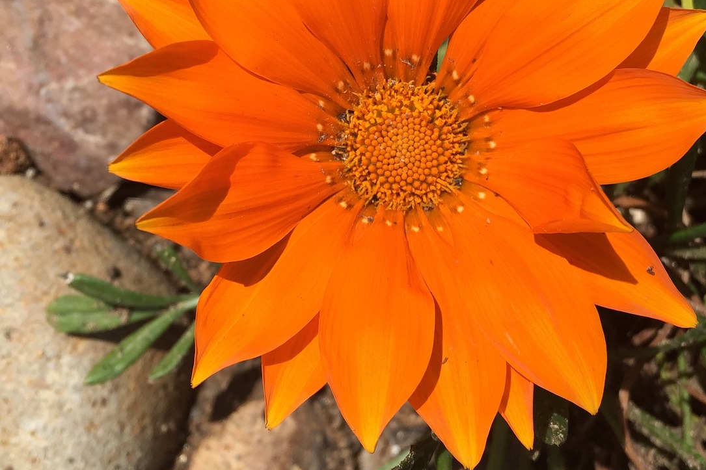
Measured from the camera, the yellow disc floret is 13.3 centimetres away.
The width of the yellow disc floret is 1.6 centimetres.
